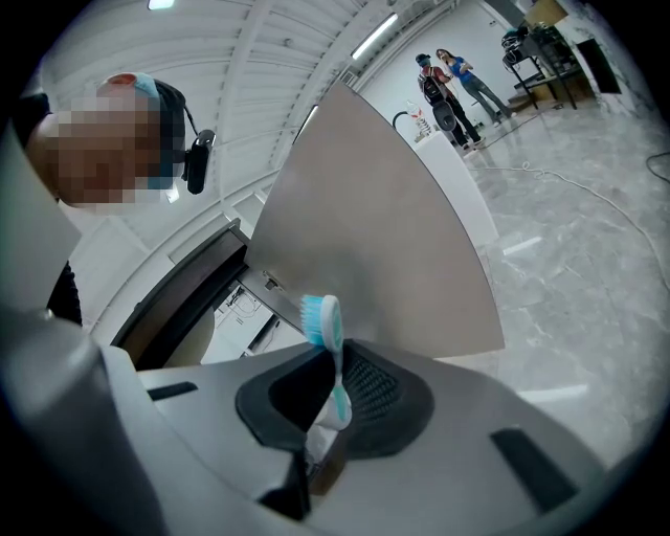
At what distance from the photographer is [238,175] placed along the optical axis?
10.097ft

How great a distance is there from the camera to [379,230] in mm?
160

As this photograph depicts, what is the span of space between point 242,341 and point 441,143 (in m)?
3.191

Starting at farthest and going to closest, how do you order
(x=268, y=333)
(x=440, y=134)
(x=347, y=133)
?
1. (x=268, y=333)
2. (x=440, y=134)
3. (x=347, y=133)

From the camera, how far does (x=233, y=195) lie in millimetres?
3314

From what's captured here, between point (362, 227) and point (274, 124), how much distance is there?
157.76 inches

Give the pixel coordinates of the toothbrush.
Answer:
(322, 321)

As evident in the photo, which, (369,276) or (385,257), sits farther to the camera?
(369,276)

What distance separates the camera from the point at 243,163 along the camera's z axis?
9.494 feet

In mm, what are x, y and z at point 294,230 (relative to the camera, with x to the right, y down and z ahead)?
(-63, -44, 208)

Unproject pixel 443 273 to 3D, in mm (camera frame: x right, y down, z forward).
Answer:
(116, 12, 159)

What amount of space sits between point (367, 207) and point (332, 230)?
0.174ft

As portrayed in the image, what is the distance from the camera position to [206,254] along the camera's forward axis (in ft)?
0.919

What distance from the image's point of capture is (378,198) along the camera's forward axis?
140 mm

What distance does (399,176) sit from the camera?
120 millimetres

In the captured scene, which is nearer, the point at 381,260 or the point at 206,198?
the point at 381,260

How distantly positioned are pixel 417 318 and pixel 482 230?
27.72 inches

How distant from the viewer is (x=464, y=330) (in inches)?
8.08
